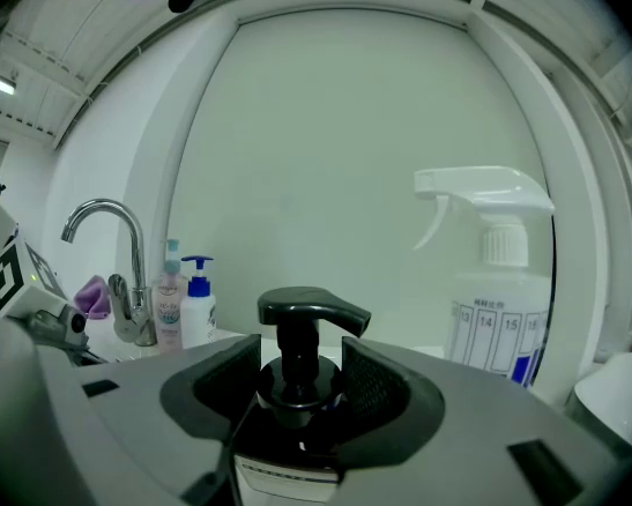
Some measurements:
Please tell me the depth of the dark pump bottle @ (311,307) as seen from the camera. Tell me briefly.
Roughly 0.081 meters from the viewpoint.

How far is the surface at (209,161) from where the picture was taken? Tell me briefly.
About 0.502 meters from the camera.

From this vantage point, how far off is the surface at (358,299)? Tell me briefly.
0.443 meters.

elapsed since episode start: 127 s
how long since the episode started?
127 s

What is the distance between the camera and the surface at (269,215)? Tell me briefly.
It's roughly 0.472 meters from the lens.

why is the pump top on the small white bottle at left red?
It's not red, the pump top on that bottle is blue.

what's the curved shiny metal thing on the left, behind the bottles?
It's a chrome gooseneck faucet.

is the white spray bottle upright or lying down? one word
Upright

